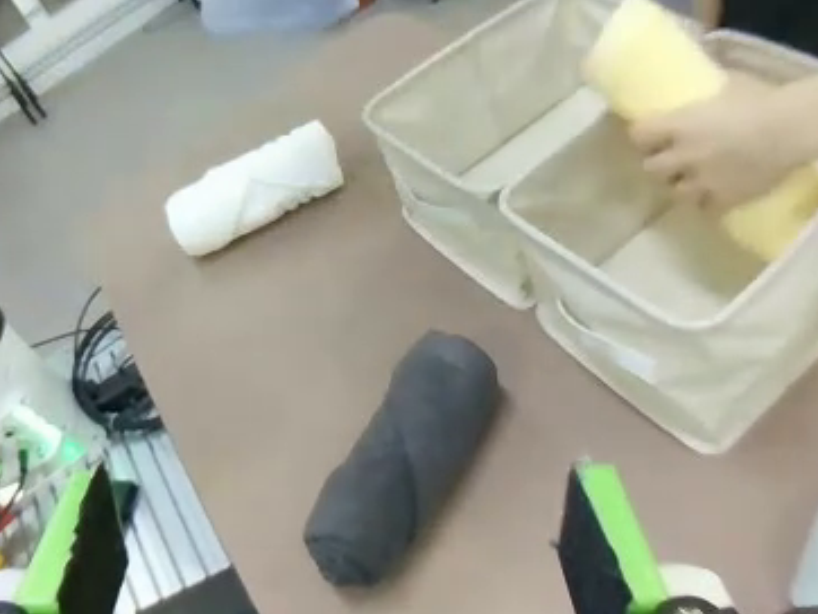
From this photo, how wide is the dark grey roll @ (405, 452)?
My estimate is 8.1 cm.

Longest visible extent of the dark grey roll @ (405, 452)?
Roughly 21.2 cm.

I'd like the distance from the camera to the yellow rolled towel @ (654, 64).
Somewhere near 54.5 cm.

